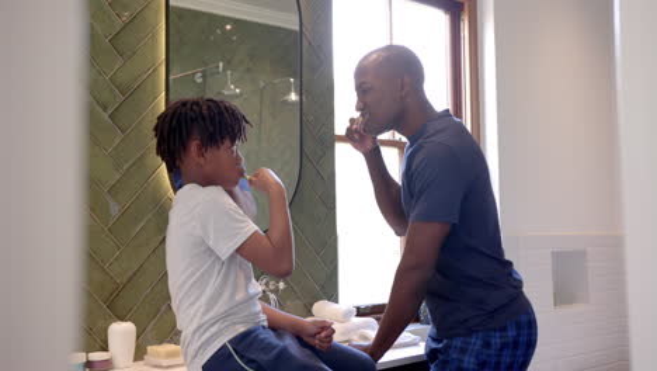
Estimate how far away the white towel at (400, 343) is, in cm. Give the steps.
Opposite edges: (350, 338), (421, 340)
Real size ~ 30.3 cm
Size in the image = sqrt((421 - 350)**2 + (340 - 338)**2) = 71 px
Focal length ~ 640 px
Distance = focal length * real size / size in the image = 640 * 30.3 / 71 = 273.1 cm
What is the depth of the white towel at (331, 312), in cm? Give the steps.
Opposite edges: (311, 306), (355, 316)
Real size ~ 18.9 cm
Size in the image = sqrt((355 - 311)**2 + (316 - 306)**2) = 45 px
Distance = focal length * real size / size in the image = 640 * 18.9 / 45 = 268.8 cm
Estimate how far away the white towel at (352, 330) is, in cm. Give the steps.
Opposite edges: (334, 335), (377, 322)
Real size ~ 18.8 cm
Size in the image = sqrt((377 - 334)**2 + (335 - 322)**2) = 45 px
Distance = focal length * real size / size in the image = 640 * 18.8 / 45 = 267.4 cm
